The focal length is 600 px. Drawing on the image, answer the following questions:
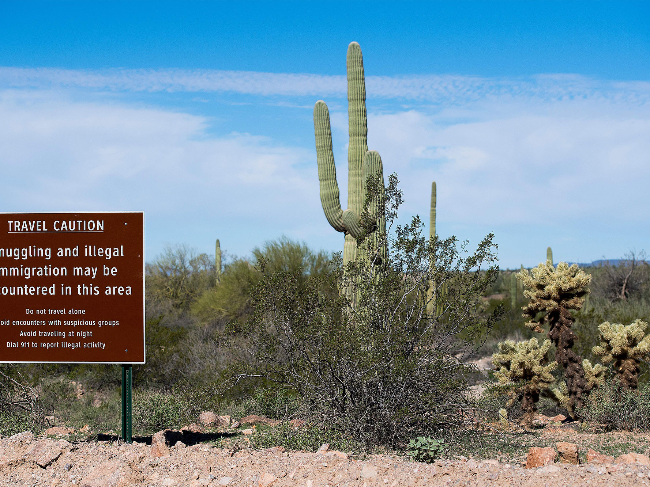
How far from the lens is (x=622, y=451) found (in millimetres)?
7674

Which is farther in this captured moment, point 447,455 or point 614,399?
point 614,399

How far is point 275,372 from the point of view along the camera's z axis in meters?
7.75

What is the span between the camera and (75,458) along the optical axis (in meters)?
6.59

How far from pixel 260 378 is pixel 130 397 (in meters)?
3.84

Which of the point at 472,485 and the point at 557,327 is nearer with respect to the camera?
the point at 472,485

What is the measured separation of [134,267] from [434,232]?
15231 millimetres

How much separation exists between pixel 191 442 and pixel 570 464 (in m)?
4.72

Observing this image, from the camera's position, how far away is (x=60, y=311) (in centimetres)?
776

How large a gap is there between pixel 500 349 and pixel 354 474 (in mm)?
5556

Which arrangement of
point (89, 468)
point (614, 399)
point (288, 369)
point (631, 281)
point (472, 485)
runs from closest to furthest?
1. point (472, 485)
2. point (89, 468)
3. point (288, 369)
4. point (614, 399)
5. point (631, 281)

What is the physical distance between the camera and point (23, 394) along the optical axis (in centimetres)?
970

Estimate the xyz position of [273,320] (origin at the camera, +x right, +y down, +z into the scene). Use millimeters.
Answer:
(-702, 1037, 8071)

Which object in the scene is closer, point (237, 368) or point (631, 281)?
point (237, 368)

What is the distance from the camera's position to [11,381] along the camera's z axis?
380 inches

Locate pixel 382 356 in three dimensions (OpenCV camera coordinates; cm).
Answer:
(67, 134, 711)

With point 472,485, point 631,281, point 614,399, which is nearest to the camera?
point 472,485

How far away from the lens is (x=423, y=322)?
862 cm

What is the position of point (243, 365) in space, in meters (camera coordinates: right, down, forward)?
(-1.07, 1.60, 7.82)

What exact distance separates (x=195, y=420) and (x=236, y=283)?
38.9ft

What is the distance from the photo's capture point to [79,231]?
7.83 m

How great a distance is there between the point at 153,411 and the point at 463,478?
18.0 feet

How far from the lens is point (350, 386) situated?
7409 mm
